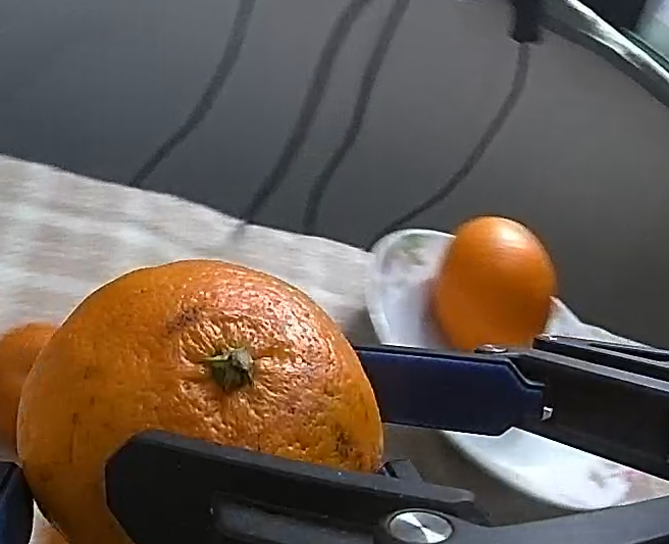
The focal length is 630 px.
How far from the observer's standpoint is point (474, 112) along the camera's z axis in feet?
1.570

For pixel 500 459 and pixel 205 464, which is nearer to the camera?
pixel 205 464

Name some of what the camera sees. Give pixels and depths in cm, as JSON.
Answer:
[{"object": "smaller orange", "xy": [496, 283], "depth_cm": 29.4}, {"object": "large orange", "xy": [200, 415], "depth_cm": 9.4}, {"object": "plate", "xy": [551, 465], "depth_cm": 28.8}]

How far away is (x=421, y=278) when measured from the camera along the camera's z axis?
0.332 metres

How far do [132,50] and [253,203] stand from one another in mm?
155

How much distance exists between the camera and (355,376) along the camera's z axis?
4.53 inches

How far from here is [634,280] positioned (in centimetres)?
64.6

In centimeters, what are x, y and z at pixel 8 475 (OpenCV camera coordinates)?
(-5.4, 3.5, 9.2)

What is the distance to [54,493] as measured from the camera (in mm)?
92

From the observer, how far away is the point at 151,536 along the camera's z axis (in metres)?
0.081

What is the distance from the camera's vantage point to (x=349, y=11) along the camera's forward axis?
1.334 ft

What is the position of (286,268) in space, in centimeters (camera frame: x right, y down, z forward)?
(-2.4, -0.2, 31.7)

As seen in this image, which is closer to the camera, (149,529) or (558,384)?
(149,529)

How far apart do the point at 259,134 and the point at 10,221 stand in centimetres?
24.0

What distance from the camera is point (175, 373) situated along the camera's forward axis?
0.097 meters

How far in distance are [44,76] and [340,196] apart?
24.4 centimetres

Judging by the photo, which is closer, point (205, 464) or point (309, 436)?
point (205, 464)

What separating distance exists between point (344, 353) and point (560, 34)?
420 mm
